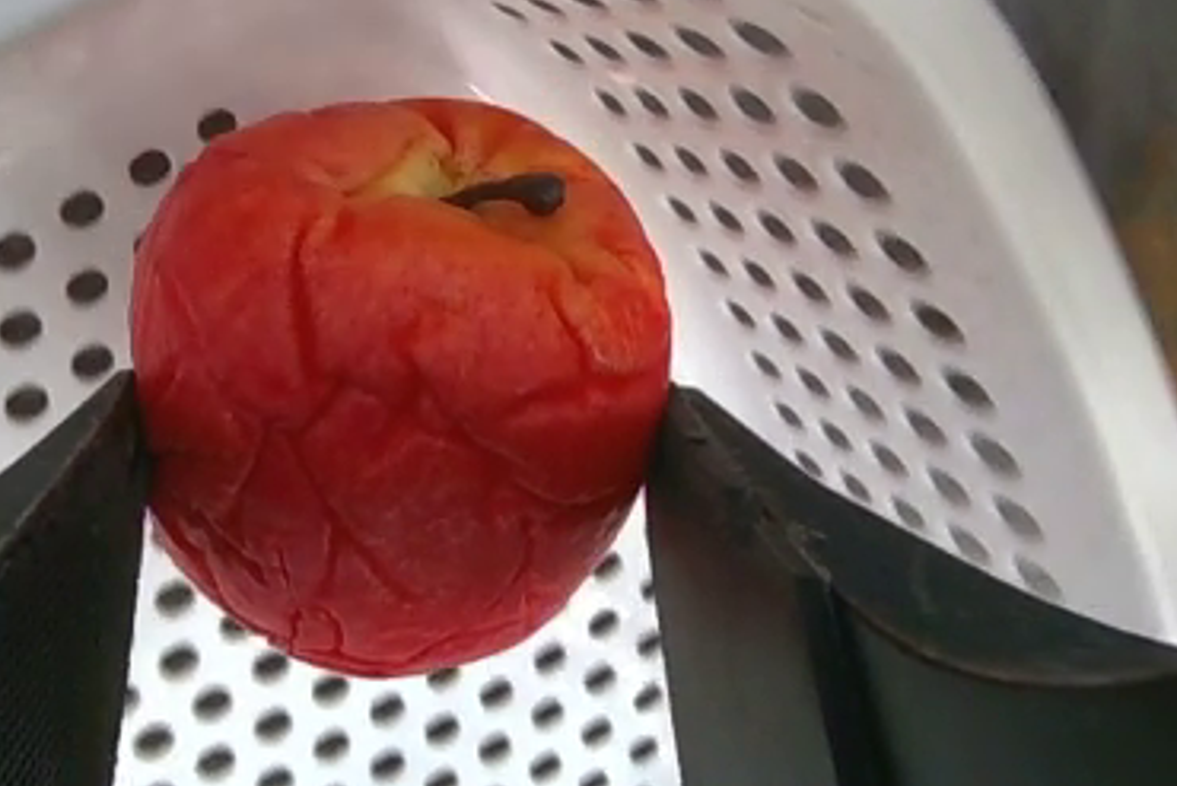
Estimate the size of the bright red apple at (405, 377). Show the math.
Actual size ≈ 6.1 cm
Edge pixels: (371, 104), (442, 666)
Apparent size = sqrt((442 - 371)^2 + (666 - 104)^2) = 566 px
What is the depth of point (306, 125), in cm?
13.4
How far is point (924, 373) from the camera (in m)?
0.17
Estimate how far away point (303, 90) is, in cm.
19.2
